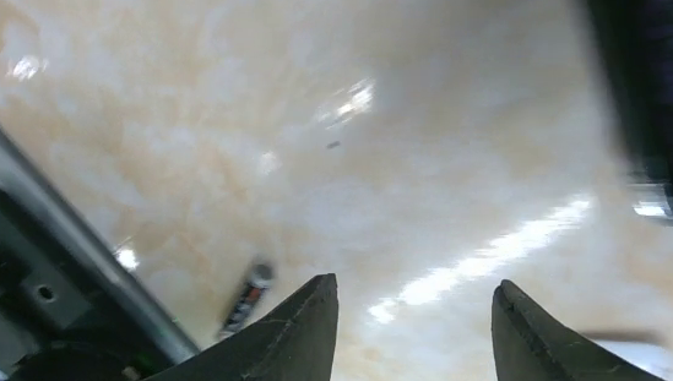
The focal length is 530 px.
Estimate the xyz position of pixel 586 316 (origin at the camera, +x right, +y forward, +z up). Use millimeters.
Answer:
(106, 210, -53)

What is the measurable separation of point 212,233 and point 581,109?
155mm

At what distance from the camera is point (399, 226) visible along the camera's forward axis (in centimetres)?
21.3

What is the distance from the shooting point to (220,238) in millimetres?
231

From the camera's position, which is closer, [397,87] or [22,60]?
[397,87]

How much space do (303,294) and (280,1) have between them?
4.37 inches

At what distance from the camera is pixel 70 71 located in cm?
21.8

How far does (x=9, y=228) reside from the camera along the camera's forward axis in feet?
0.785

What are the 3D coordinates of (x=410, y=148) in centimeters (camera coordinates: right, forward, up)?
(2.8, 20.1, 1.6)

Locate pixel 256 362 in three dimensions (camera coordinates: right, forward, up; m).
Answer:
(-0.013, 0.087, -0.028)

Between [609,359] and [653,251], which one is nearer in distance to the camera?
[609,359]

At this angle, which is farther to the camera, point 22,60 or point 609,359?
point 22,60

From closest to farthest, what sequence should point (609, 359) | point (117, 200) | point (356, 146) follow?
1. point (609, 359)
2. point (356, 146)
3. point (117, 200)

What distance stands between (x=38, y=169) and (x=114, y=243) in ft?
0.136

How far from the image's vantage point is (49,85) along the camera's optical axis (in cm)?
22.1

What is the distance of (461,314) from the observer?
8.73 inches

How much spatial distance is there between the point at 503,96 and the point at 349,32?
0.193 feet

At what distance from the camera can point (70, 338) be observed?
245 millimetres

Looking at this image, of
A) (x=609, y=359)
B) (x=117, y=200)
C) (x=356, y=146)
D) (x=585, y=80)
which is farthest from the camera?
(x=117, y=200)

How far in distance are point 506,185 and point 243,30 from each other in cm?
11.2

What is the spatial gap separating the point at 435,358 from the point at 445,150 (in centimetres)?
9.8

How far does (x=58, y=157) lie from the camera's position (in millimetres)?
232

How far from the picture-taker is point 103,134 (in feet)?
0.736
